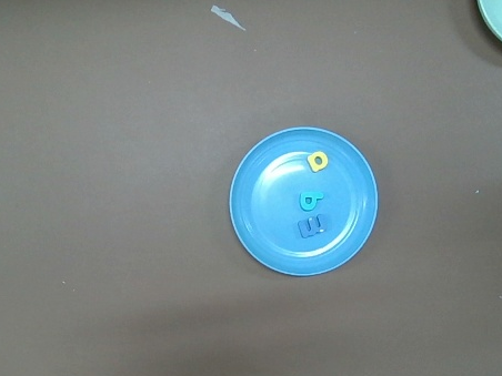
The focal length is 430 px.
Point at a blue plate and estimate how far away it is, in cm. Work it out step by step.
Position in the image: (301, 217)
Edges: (230, 201), (377, 201)
Size in the image = 377 - 230 = 147 px
True size ≈ 19.5 cm
Distance from the camera = focal length * true size / size in the image = 430 * 19.5 / 147 = 57.0 cm
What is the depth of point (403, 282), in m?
0.603
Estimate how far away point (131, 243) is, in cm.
59.8
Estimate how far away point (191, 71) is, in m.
0.581
